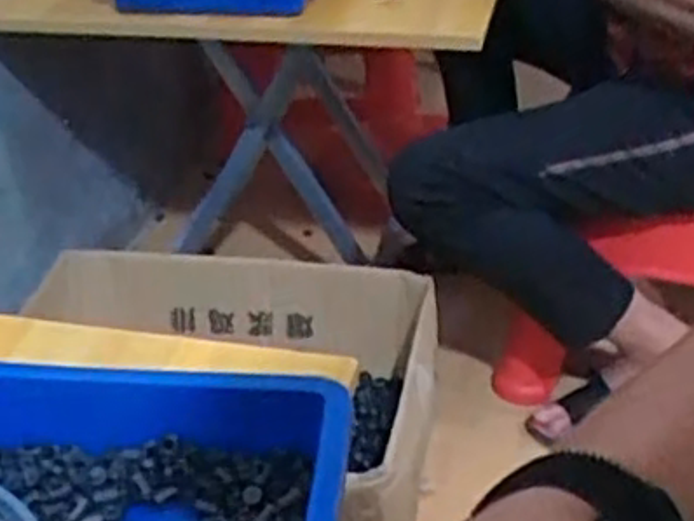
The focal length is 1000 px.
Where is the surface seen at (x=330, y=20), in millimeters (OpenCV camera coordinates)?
(-20, -259, 1092)

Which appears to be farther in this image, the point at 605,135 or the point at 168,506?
the point at 605,135

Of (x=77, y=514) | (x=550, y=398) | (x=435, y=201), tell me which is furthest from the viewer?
(x=550, y=398)

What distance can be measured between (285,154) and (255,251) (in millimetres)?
264

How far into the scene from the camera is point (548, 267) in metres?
1.17

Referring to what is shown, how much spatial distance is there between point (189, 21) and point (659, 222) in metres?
0.56

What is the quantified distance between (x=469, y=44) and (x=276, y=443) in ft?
2.28

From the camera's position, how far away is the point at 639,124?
107.8cm

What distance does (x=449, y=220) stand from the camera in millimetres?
1077

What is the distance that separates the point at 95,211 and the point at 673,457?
1.32 meters

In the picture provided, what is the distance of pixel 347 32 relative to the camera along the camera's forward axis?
3.621 feet

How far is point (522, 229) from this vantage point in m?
1.12

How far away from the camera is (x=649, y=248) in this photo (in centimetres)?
115.2

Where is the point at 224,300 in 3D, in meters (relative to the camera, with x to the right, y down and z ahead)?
(-0.161, 0.053, 1.294)

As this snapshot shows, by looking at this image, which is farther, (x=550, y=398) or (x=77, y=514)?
(x=550, y=398)

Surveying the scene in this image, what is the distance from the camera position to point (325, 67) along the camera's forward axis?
169.9 centimetres

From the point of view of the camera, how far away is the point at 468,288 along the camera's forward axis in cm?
154.0

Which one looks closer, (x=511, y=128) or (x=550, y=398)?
(x=511, y=128)

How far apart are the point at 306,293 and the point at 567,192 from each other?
1.036 ft

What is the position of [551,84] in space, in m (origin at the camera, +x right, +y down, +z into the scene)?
(0.280, -0.243, 1.433)

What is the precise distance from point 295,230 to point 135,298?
0.50 meters

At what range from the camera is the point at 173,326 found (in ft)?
4.06

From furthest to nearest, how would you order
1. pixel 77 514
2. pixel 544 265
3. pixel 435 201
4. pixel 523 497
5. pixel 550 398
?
pixel 550 398
pixel 544 265
pixel 435 201
pixel 77 514
pixel 523 497
